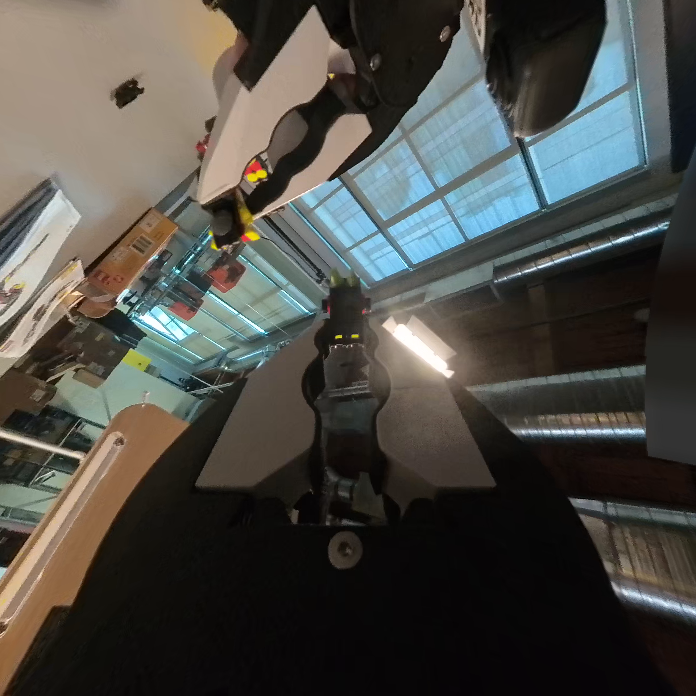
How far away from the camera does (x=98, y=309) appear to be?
0.539 meters

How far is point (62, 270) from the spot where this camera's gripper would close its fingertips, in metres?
0.384

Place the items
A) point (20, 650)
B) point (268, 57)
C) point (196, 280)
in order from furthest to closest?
point (196, 280) > point (20, 650) > point (268, 57)

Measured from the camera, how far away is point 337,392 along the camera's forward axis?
332.4 centimetres

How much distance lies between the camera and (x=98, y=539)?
379 mm

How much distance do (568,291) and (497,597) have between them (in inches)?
125.04

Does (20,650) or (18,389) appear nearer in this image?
(20,650)

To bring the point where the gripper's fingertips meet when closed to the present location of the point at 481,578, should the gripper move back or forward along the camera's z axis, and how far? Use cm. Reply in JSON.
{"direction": "back", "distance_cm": 10.7}

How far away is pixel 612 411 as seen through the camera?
1.602 metres

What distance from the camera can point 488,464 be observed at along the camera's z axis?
2.70 inches

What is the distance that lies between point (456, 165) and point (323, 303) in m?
3.295

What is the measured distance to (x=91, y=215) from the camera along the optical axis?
295 mm

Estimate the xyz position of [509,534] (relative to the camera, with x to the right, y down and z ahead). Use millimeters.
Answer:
(31, 36, 56)

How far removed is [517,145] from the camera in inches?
99.34

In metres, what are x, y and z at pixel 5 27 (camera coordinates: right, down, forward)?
(-0.122, -0.114, 0.104)

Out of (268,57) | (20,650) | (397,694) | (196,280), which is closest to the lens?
(397,694)

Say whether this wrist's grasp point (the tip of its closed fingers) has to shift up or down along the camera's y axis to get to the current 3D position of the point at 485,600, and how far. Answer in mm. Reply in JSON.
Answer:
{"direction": "down", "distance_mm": 52}

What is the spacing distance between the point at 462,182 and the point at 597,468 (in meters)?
2.659

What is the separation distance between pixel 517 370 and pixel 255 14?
283.5 centimetres

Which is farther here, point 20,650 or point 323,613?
point 20,650

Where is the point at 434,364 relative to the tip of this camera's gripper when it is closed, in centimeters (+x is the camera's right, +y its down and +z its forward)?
(35.6, 8.2, 105.3)

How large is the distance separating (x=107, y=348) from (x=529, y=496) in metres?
4.340

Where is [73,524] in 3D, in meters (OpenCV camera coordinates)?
(-0.323, 0.207, 0.343)

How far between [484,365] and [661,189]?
6.179 feet

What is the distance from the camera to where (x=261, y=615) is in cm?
4.3

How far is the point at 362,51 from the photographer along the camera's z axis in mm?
135
